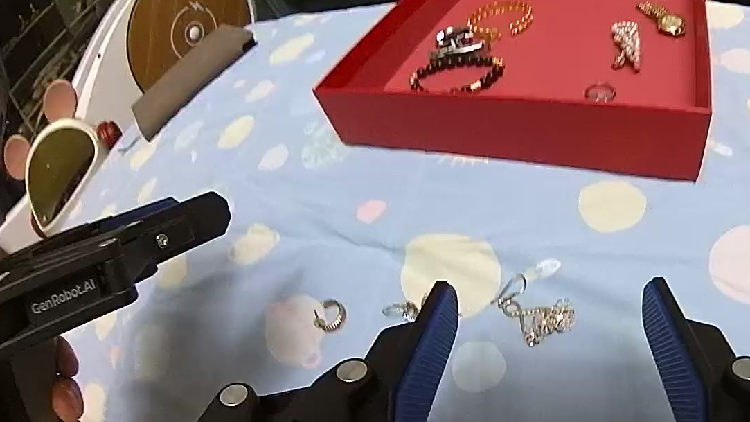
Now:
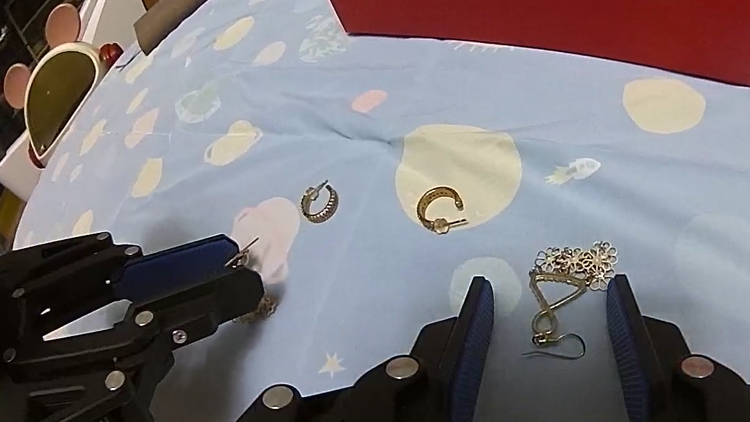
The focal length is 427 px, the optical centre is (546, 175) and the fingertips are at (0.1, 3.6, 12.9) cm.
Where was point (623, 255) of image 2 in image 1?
[578, 331]
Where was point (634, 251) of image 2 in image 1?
[586, 332]
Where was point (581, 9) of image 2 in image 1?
[538, 133]
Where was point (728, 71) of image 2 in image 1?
[666, 170]
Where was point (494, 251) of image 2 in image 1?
[481, 335]
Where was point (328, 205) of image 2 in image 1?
[338, 318]
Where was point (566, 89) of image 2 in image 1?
[532, 199]
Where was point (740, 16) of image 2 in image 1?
[671, 130]
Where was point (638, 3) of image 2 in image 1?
[583, 128]
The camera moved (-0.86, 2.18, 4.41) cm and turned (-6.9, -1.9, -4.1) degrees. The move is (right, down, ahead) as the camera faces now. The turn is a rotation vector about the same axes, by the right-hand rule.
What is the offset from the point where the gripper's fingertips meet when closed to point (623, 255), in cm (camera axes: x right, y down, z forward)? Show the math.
In image 1: (578, 331)
Lens distortion: small
Without the rotation = (578, 331) rotated by (6.9, 1.9, 4.1) degrees = (582, 278)
Disparity in x = 582 - 623 = -41 px
Pixels from centre = 582 - 546 = 36 px
Depth = (focal length * move right - pixels from centre * move ahead) / disparity = (427 * (-0.86) - 36 * 4.41) / (-41) = (-367.22 - 158.76) / (-41) = -525.98 / (-41) = 12.8 cm
Right of the camera = (x - centre x) * depth / focal length = (623 - 546) * 12.8 / 427 = 2.3 cm
Down from the camera = (y - centre y) * depth / focal length = (255 - 175) * 12.8 / 427 = 2.4 cm
Offset = (right, down, depth) - fingertips = (2.3, 2.4, 12.8) - (0.1, 3.6, 12.9) = (2.2, -1.2, -0.1) cm
Would the fingertips close on that exact spot? maybe
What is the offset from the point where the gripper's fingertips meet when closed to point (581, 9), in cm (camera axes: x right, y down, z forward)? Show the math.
In image 1: (538, 133)
Lens distortion: too large to triangulate
Depth ≈ 17.1 cm
Right of the camera ≈ 1.5 cm
Down from the camera ≈ -7.0 cm
Offset = (right, down, depth) - fingertips = (1.5, -7.0, 17.1) - (0.1, 3.6, 12.9) = (1.4, -10.6, 4.2) cm
Would the fingertips close on that exact spot? no
